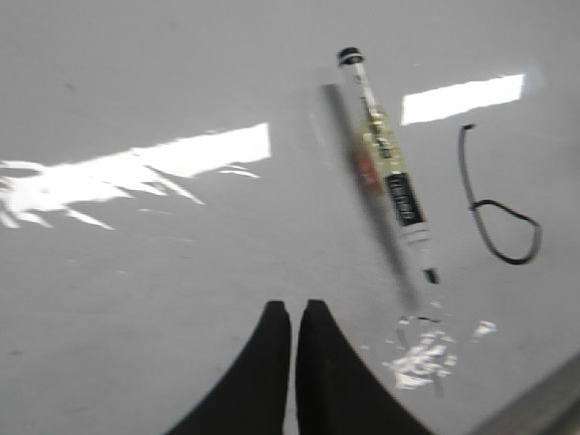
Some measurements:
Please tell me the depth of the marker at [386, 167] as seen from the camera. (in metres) About 0.272 m from the camera.
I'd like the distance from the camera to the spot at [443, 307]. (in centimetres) It's roughly 27.9 cm from the lens.
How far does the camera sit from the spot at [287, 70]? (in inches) It's 11.4 in away.
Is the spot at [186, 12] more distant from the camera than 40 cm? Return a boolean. False
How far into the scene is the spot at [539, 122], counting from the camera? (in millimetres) About 366 mm.
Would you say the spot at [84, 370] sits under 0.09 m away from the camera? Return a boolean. False
